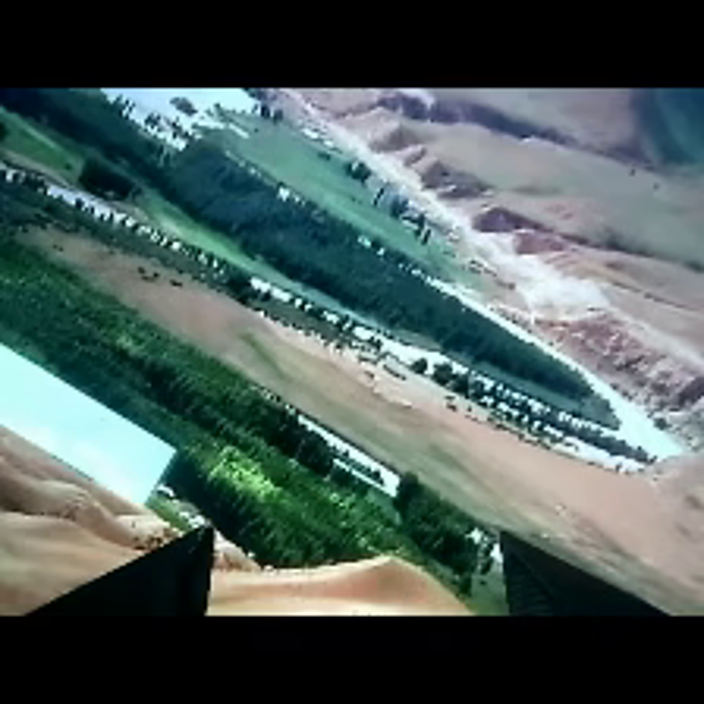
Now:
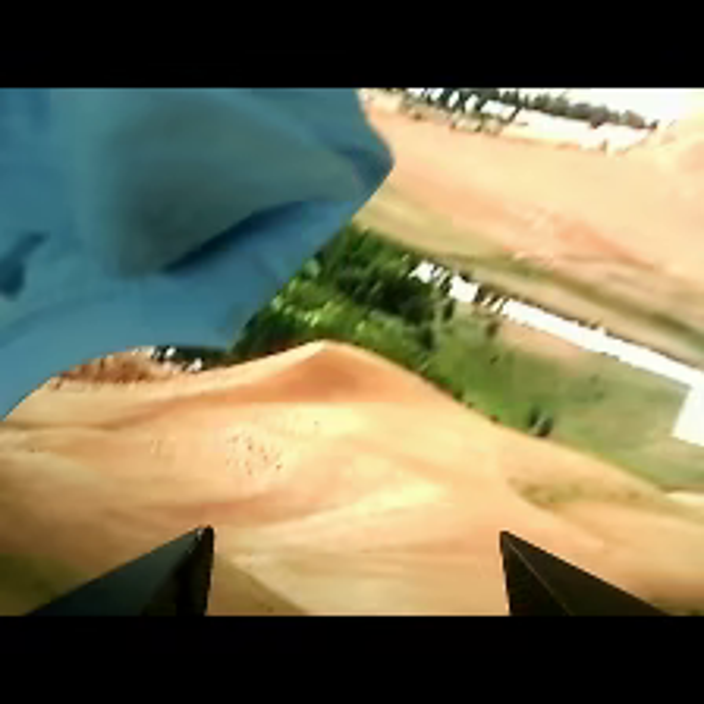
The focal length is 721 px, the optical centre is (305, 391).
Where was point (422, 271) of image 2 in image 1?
[475, 535]
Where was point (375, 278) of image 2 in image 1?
[440, 534]
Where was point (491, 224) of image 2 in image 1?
[526, 509]
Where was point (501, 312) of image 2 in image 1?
hidden
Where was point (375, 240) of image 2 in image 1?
[442, 506]
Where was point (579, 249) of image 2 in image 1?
[586, 537]
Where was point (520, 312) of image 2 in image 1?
hidden
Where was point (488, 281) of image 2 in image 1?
hidden
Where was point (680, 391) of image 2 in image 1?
out of view
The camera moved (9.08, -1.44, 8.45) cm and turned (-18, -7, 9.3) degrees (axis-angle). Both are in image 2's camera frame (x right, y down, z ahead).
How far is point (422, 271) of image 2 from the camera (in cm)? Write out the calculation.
Same point in image 1: (475, 535)
Lens distortion: small
Corrected for the turn = (475, 535) rotated by (18, 7, -9.3) degrees = (573, 270)
Disparity in x = 573 - 422 = 151 px
Pixels from centre = 573 - 305 = 268 px
Depth = (focal length * move right - pixels from centre * move ahead) / disparity = (721 * 9.08 - 268 * 8.45) / 151 = (6546.68 - 2264.6) / 151 = 4282.08 / 151 = 28.4 cm
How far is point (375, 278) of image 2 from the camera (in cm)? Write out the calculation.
Same point in image 1: (440, 534)
Lens distortion: small
Corrected for the turn = (440, 534) rotated by (18, 7, -9.3) degrees = (536, 275)
Disparity in x = 536 - 375 = 161 px
Pixels from centre = 536 - 305 = 231 px
Depth = (focal length * move right - pixels from centre * move ahead) / disparity = (721 * 9.08 - 231 * 8.45) / 161 = (6546.68 - 1951.95) / 161 = 4594.73 / 161 = 28.5 cm
